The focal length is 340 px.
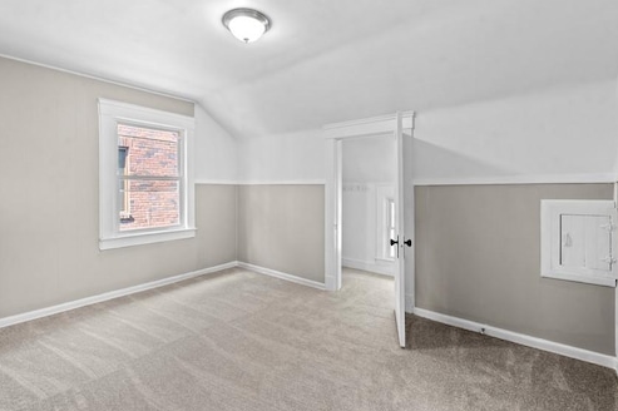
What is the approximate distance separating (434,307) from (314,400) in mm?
1748

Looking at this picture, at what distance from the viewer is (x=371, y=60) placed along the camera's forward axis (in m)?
2.96

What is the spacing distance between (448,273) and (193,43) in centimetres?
305

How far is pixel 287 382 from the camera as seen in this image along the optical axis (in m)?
2.26

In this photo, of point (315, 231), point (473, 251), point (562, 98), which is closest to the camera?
point (562, 98)

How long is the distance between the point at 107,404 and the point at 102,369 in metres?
0.45

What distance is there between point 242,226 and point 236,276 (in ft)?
2.64

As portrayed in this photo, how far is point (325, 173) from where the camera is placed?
417 cm

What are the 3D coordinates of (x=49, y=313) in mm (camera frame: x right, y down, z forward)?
(-2531, 1052, 3248)

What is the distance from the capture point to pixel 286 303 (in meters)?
3.69

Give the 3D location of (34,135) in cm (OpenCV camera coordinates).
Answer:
(-260, -66, 309)

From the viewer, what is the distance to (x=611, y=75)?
2454mm

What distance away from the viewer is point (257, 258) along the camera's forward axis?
4926 mm

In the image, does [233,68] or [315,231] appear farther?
[315,231]

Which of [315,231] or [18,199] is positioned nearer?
[18,199]

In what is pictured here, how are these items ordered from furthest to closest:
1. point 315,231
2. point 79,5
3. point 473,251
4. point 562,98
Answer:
point 315,231 → point 473,251 → point 562,98 → point 79,5

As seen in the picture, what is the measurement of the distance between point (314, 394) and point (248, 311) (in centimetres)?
146

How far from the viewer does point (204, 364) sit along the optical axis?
8.08ft

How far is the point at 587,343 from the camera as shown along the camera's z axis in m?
2.62

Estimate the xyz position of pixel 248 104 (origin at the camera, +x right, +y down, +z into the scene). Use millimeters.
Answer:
(-755, -1254, 4156)

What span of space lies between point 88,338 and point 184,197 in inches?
82.0

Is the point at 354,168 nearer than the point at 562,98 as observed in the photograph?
No

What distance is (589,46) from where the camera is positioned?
2324 mm
